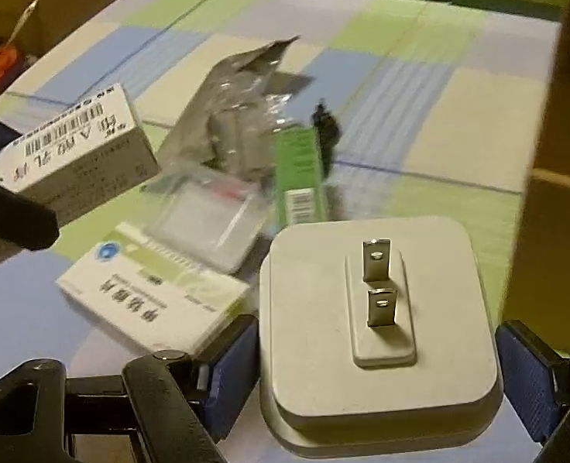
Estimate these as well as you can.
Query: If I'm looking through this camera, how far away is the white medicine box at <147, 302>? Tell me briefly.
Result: Depth: 355 mm.
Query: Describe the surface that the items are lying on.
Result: The items are on a surface covered with a checked cloth in pale blue, green and cream.
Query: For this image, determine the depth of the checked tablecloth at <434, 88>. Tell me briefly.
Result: That's 529 mm.
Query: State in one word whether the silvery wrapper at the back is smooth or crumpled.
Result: Crumpled
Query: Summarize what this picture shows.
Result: A gripper is at a white plug adapter with two metal prongs, with small boxes, a clear plastic container and a crumpled wrapper nearby.
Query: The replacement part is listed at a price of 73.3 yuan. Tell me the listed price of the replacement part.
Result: 73.3 yuan
